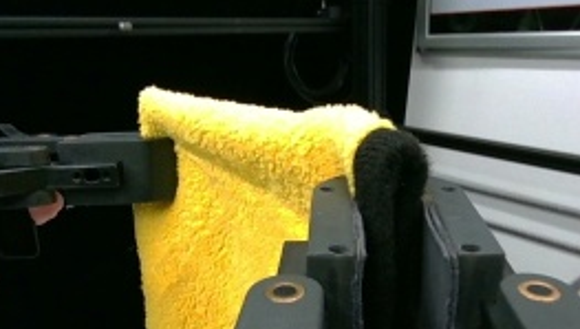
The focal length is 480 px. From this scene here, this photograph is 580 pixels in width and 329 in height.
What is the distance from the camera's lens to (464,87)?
1517mm

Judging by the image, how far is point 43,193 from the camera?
0.598 ft

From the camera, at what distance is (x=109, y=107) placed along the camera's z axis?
4.081 feet

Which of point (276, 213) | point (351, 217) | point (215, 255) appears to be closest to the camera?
point (351, 217)

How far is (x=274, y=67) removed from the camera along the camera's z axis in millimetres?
1489

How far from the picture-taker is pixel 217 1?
129.6 cm

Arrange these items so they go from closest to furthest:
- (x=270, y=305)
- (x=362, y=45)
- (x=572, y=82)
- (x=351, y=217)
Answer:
(x=270, y=305) < (x=351, y=217) < (x=572, y=82) < (x=362, y=45)

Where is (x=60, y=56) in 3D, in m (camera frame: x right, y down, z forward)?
(-0.510, -0.241, 1.148)

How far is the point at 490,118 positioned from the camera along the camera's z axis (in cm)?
146.2

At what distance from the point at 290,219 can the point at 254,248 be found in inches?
1.15

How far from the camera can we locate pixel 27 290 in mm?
1338

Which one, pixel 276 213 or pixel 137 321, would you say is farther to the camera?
pixel 137 321

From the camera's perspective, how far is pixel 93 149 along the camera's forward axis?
0.18 m

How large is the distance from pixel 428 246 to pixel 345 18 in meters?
1.47

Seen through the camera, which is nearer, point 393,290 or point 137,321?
point 393,290

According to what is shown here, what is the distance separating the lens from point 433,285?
3.21 inches

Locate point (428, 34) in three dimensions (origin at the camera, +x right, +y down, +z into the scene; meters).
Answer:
(0.466, -0.434, 1.577)

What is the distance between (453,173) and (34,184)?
159.4cm

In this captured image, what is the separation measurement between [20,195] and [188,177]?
5.7 cm

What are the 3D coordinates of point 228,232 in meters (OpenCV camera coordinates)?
(-0.022, 0.025, 0.175)

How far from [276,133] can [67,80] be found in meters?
1.17

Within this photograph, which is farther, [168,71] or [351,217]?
[168,71]

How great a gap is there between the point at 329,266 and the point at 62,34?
1.13 m
